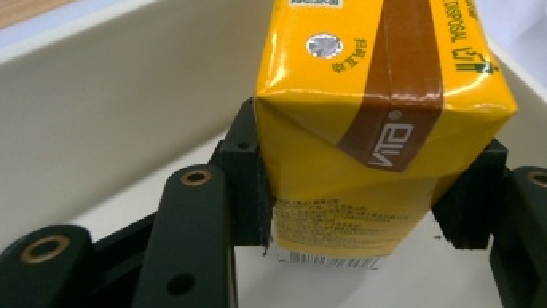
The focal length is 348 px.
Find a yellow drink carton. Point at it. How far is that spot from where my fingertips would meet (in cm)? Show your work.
Where the fingertips would meet: at (342, 122), depth ≈ 11.2 cm
Yellow drink carton: at (372, 109), depth ≈ 5.9 cm
Ahead = object depth - fingertip depth = 5.9 - 11.2 = -5.3 cm
Right of the fingertips ≈ 0.1 cm
Down from the fingertips ≈ -0.3 cm
Distance = √(ahead² + right² + down²) = √((-5.3)² + 0.1² + (-0.3)²) = 5.3 cm
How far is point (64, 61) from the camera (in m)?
0.094
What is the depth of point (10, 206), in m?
0.121
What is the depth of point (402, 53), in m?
0.064
